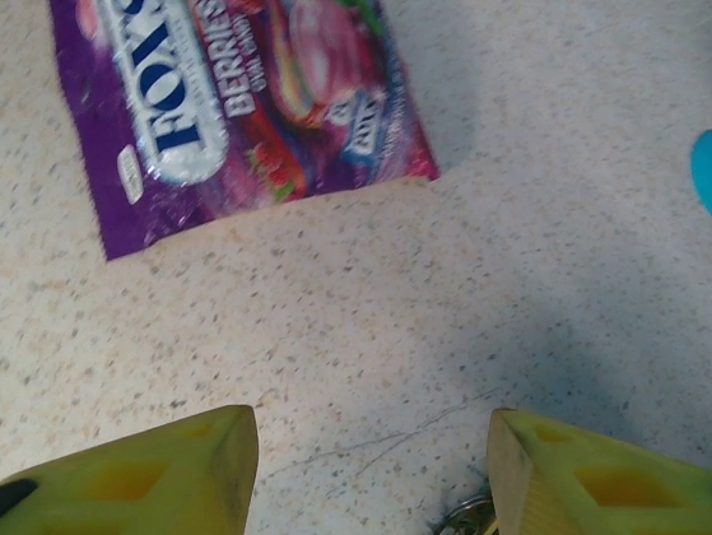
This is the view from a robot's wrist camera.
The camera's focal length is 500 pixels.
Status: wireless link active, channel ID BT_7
<question>What's the depth to the surface at (480, 271)? (Unit: inches) Round it.</question>
<answer>11 inches.</answer>
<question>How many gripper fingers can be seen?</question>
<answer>There are two gripper fingers in view.</answer>
<question>Please report the distance between the lens and the purple candy bag at pixel (232, 88). (Unit: inches) Round it.</question>
<answer>8 inches.</answer>
<question>Tell me the distance between the surface at (431, 339) and the purple candy bag at pixel (232, 88). (Unit: inches) Round it.</question>
<answer>6 inches.</answer>
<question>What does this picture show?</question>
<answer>A purple Fox's Berries candy bag lies on a pale speckled surface, with yellow-green gripper fingers at the bottom and part of a bright blue object at the right edge.</answer>
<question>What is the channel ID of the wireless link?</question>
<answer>BT_7</answer>
<question>Between the surface at (581, 223) and the surface at (378, 392), what's closest to the camera?</question>
<answer>The surface at (378, 392).</answer>
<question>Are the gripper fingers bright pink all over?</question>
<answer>No, they're yellow-green.</answer>
